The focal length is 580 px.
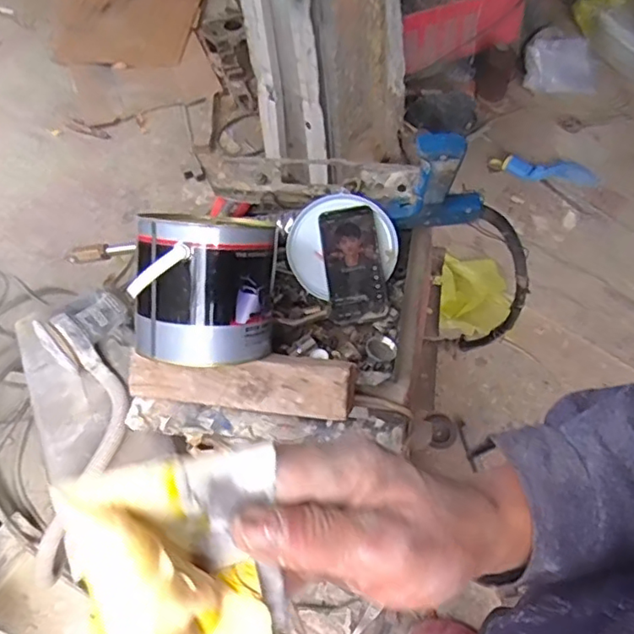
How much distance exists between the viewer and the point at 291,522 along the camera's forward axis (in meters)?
0.243

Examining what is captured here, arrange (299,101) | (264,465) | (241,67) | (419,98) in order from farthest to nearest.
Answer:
(241,67) > (419,98) > (299,101) > (264,465)

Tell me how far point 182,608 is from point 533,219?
1967 millimetres

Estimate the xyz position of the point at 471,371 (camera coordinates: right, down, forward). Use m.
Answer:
(0.460, 0.162, 1.671)

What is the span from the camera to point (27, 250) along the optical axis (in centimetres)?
208.5

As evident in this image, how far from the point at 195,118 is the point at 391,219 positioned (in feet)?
5.900

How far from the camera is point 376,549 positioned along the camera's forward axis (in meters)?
0.238

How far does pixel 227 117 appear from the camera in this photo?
239.3cm

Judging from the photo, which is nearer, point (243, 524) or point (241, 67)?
point (243, 524)

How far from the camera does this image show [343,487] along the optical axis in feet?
0.835

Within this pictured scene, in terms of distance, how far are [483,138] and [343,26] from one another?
0.875 m

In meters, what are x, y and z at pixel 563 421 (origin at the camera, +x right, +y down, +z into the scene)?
(0.152, 0.064, 0.341)

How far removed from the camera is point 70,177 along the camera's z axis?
232.8 centimetres

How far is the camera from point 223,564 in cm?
25.5

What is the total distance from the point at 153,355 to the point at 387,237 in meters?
0.342

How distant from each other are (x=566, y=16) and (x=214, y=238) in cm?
244.4

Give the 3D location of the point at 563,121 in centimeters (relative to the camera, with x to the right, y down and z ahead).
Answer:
(98.3, -78.1, 221.1)

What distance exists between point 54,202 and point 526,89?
187.6 cm

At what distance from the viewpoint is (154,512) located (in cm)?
22.2

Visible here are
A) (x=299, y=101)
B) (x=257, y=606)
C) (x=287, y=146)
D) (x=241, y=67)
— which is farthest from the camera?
(x=241, y=67)

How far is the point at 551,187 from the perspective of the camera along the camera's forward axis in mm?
2007

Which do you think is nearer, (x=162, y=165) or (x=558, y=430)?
(x=558, y=430)

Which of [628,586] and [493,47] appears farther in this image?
[493,47]
